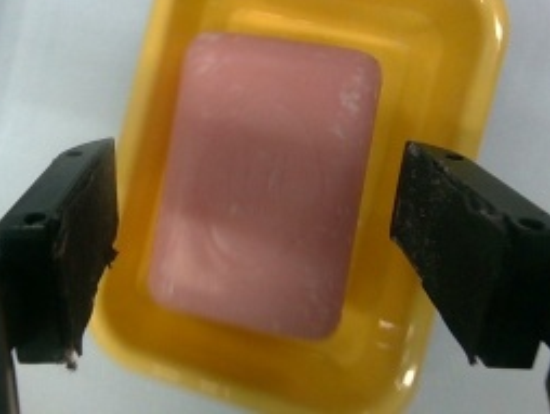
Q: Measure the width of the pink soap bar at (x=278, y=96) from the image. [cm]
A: 5.0
